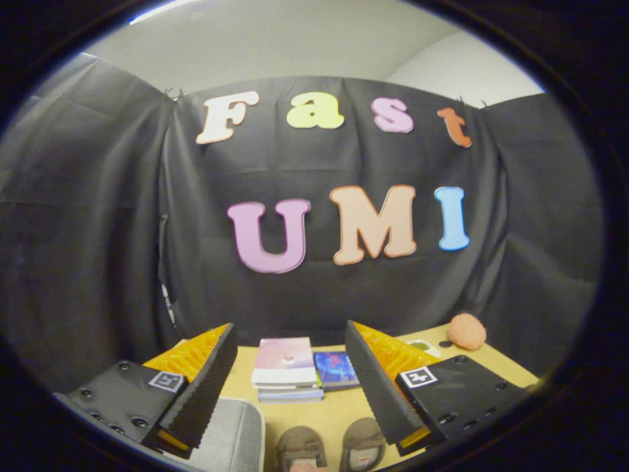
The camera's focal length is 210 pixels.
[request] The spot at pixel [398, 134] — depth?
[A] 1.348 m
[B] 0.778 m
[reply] [B] 0.778 m
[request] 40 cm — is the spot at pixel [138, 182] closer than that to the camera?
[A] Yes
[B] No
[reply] [B] No
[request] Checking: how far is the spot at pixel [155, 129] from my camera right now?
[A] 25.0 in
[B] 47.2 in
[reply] [A] 25.0 in
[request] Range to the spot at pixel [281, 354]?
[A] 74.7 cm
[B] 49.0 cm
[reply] [B] 49.0 cm
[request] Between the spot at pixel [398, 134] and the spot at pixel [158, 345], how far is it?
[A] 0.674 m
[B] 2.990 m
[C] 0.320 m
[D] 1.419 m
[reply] [D] 1.419 m
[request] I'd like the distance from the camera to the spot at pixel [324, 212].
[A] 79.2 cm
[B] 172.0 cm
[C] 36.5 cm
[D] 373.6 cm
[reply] [A] 79.2 cm
